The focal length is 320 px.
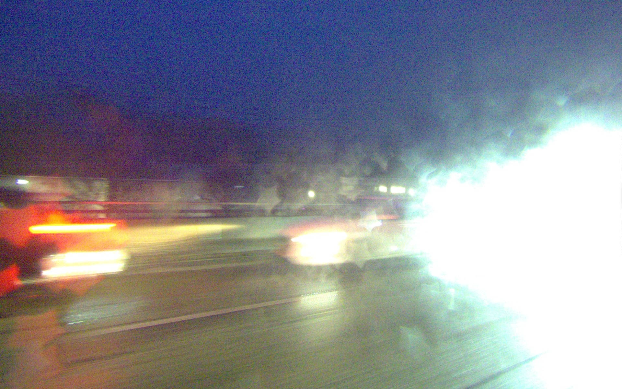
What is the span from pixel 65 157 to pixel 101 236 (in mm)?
47187

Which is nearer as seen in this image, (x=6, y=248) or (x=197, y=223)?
(x=6, y=248)

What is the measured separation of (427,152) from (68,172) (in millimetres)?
44081

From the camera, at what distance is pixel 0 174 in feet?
145

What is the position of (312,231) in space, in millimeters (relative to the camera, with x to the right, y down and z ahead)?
(-12, 688, 6566)

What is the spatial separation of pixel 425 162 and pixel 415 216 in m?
24.1

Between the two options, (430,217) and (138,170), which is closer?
(430,217)

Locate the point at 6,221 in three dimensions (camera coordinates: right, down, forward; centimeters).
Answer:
(-352, 28, 366)

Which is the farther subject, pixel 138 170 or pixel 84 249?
pixel 138 170

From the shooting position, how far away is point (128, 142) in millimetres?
32034

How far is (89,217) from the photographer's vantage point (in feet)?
13.3

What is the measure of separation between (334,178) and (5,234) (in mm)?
75040

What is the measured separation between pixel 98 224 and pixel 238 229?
3709 millimetres

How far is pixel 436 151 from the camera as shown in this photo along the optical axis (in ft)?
95.5

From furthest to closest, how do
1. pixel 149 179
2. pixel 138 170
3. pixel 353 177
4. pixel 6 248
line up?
1. pixel 353 177
2. pixel 149 179
3. pixel 138 170
4. pixel 6 248

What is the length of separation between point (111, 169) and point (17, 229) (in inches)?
1232

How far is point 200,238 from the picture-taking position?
23.4 ft

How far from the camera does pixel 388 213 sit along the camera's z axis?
6625 millimetres

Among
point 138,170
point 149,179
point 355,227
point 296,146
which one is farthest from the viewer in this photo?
point 149,179

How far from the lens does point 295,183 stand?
38.5 m

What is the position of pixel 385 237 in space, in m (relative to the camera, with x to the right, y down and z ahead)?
(1.48, 0.80, 6.52)

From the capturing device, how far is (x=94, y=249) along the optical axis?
402 centimetres

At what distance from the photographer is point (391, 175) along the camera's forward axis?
70866mm
